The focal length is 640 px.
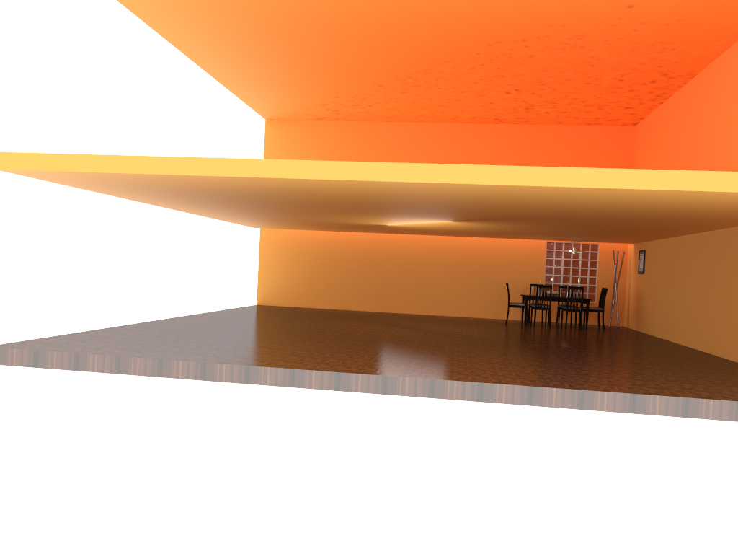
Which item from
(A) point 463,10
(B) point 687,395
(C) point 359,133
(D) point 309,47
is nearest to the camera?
(B) point 687,395

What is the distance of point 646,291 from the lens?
39.3 feet

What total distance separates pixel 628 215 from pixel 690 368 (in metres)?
1.86

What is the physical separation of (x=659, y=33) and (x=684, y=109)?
2.50m

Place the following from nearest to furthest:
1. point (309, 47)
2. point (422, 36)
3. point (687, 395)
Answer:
point (687, 395)
point (422, 36)
point (309, 47)

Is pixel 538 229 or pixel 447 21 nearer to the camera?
pixel 447 21

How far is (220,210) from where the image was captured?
387 inches

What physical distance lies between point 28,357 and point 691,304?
29.1ft

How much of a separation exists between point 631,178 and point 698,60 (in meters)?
5.21

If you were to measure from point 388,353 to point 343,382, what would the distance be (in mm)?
1510

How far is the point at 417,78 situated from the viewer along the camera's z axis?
10830 mm

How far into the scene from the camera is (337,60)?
1010cm

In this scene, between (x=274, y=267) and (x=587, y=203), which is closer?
(x=587, y=203)

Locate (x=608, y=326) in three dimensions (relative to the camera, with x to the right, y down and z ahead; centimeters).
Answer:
(497, 102, 1324)

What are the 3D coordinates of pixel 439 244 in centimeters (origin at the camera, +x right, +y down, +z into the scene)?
(155, -71, 1394)

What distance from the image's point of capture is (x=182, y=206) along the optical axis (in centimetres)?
939

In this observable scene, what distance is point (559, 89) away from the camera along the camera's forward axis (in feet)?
36.1

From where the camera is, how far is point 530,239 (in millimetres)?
13667

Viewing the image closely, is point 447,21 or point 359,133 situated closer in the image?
point 447,21

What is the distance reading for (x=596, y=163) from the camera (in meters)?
13.5

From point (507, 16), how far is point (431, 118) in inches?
218

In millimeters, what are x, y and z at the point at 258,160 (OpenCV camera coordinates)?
(-1004, -1056, 5800)

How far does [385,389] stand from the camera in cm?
565
